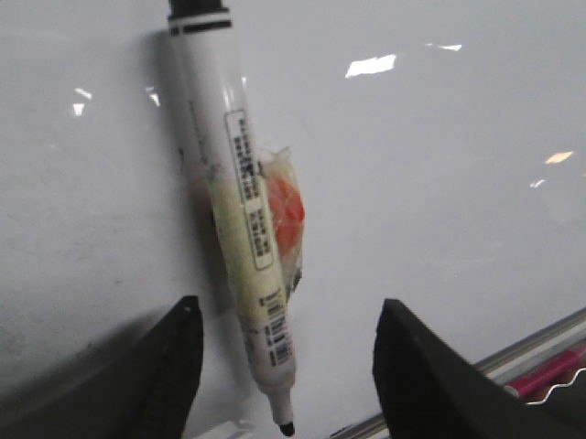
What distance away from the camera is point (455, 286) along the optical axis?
0.205m

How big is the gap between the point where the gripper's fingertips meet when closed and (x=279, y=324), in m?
0.015

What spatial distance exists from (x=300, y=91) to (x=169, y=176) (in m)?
0.049

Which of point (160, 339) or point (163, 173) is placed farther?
point (163, 173)

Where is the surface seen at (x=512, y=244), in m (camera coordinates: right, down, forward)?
(0.104, 0.021, 0.216)

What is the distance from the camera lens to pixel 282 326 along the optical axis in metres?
0.132

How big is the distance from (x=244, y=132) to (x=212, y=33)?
2.4 centimetres

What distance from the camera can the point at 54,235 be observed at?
0.395 feet

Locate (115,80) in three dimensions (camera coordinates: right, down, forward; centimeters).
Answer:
(-4.6, -3.1, 11.7)

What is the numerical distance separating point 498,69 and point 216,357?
15.3 cm

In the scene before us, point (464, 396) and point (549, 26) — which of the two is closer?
point (464, 396)

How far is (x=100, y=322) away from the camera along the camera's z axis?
13.2cm

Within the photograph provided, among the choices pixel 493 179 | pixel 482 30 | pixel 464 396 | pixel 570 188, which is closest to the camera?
pixel 464 396

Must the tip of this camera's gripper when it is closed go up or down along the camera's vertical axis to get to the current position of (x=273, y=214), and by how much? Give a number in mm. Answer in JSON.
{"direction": "up", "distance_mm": 29}

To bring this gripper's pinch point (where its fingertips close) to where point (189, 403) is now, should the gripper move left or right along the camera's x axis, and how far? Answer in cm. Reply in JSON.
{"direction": "left", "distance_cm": 2.3}

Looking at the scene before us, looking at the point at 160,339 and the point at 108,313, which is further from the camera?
the point at 108,313

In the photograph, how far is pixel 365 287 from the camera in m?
0.179

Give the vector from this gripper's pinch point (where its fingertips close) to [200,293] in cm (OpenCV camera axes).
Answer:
(-2.9, -0.3, 2.9)

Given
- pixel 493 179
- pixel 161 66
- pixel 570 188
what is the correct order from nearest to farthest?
pixel 161 66 → pixel 493 179 → pixel 570 188

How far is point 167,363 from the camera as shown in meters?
0.083

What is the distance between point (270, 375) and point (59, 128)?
90 millimetres

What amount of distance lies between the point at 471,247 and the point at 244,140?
0.134 m

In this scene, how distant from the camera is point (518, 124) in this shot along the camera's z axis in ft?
0.638

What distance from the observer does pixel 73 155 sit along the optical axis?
0.385 ft

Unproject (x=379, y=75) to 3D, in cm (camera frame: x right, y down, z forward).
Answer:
(3.0, -4.3, 15.6)

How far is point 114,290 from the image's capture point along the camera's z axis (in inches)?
5.20

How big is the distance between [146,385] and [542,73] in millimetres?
194
